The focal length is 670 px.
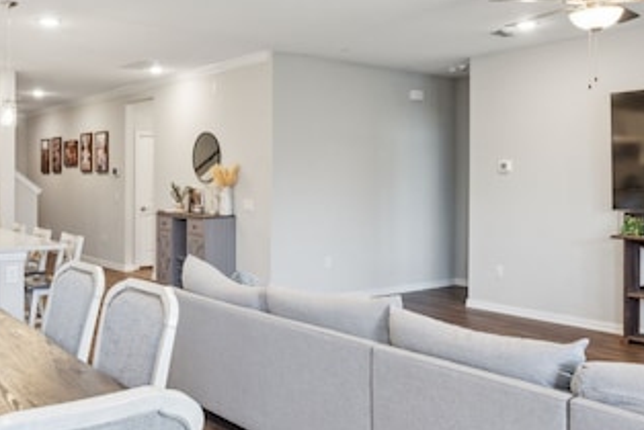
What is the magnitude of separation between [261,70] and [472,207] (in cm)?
264

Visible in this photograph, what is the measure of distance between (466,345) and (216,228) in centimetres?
486

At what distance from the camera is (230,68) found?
717 centimetres

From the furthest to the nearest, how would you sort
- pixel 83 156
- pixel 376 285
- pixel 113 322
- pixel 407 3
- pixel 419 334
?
pixel 83 156 → pixel 376 285 → pixel 407 3 → pixel 419 334 → pixel 113 322

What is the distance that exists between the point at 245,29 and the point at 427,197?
11.5 ft

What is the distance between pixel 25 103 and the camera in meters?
10.5

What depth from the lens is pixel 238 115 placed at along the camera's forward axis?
23.2 ft

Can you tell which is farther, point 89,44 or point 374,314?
point 89,44

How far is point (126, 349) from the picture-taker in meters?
2.06

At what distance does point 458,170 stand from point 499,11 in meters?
3.52

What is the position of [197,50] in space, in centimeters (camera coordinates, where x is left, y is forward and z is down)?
(125, 651, -165)

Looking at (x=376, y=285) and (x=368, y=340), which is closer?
(x=368, y=340)

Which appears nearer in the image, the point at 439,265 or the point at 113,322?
the point at 113,322

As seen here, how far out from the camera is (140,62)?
7064 millimetres

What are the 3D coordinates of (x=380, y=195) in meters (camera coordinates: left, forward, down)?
(-0.64, 7.71, -0.23)

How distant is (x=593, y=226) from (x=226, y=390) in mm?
4198

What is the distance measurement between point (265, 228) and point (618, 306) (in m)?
3.27

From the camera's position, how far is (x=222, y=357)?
3329mm

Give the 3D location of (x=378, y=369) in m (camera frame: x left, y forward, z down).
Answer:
(-0.20, 2.57, 0.58)

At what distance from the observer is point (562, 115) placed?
642cm

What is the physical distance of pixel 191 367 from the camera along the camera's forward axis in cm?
356

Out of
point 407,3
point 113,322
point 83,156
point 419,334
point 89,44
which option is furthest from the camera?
point 83,156

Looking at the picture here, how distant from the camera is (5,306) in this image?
440cm
